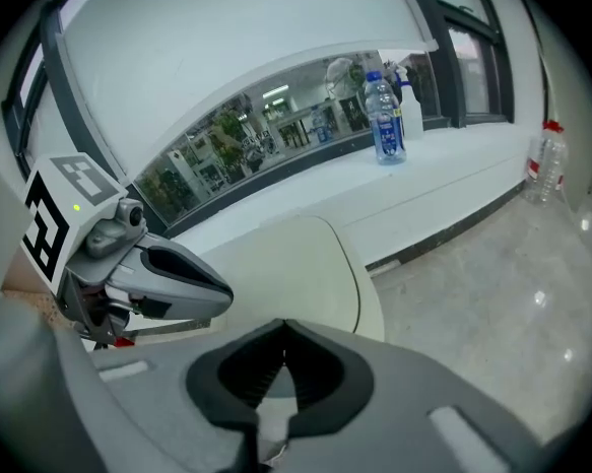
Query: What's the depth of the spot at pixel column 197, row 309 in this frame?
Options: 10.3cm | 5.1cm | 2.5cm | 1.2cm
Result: 10.3cm
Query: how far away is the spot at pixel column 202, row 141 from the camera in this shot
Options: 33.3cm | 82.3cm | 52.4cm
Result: 52.4cm
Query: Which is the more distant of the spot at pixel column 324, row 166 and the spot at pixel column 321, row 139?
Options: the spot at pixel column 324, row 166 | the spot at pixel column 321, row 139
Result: the spot at pixel column 321, row 139
